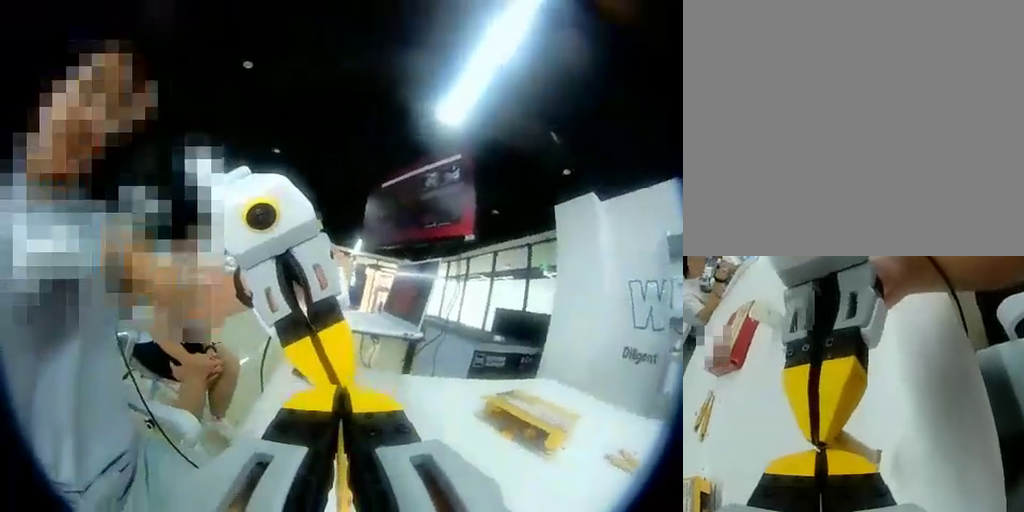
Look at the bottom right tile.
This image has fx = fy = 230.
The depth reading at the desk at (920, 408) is twenty-seven centimetres.
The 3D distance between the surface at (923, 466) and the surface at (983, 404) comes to ten centimetres.
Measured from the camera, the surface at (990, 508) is eighteen centimetres away.
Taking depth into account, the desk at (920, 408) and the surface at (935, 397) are two centimetres apart.
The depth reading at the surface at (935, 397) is twenty-seven centimetres.
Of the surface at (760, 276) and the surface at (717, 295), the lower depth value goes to the surface at (760, 276).
